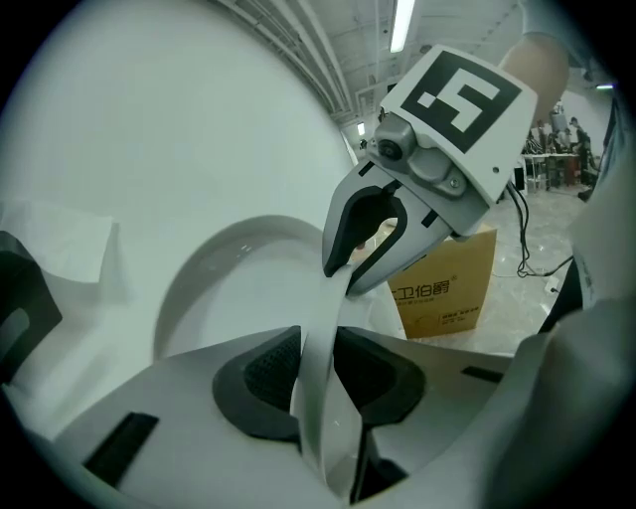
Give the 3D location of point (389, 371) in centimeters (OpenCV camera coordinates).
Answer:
(2.8, 4.7, 4.8)

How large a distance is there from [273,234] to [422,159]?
0.179 m

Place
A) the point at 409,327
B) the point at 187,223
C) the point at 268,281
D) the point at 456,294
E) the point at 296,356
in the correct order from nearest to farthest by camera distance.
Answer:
the point at 296,356 < the point at 268,281 < the point at 187,223 < the point at 456,294 < the point at 409,327

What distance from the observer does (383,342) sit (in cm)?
6.7

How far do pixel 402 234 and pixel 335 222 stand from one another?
6.2 centimetres

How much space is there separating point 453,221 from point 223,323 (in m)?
0.198

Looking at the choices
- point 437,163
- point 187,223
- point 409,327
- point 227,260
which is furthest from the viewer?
point 409,327

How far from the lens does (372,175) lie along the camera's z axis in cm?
11.3

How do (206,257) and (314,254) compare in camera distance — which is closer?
(206,257)

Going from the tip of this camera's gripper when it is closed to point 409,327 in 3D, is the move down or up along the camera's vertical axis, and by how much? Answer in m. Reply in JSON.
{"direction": "down", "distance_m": 0.380}

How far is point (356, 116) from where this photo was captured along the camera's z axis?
3216 millimetres

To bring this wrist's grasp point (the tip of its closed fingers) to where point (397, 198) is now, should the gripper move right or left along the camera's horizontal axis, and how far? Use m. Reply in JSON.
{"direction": "right", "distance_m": 0.050}

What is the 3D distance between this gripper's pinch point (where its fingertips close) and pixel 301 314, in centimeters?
11.7

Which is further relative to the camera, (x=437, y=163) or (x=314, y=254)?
(x=314, y=254)

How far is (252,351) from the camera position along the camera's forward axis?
0.185 feet

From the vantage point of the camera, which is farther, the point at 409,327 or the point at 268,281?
the point at 409,327

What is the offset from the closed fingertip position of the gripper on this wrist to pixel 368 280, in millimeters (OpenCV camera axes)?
(30, -32, 3)

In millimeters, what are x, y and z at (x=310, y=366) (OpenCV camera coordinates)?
(-6, 72, 83)

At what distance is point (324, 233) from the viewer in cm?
14.6

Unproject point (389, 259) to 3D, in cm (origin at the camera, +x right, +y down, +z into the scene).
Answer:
(5.0, 0.5, 10.2)

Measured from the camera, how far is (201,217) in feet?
0.791

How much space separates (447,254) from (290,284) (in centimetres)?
65.4

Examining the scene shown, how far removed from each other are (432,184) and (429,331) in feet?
3.348

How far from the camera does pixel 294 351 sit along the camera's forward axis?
87 mm

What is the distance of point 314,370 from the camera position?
0.080 meters

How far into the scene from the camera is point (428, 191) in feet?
0.272

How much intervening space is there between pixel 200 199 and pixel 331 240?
0.929 feet
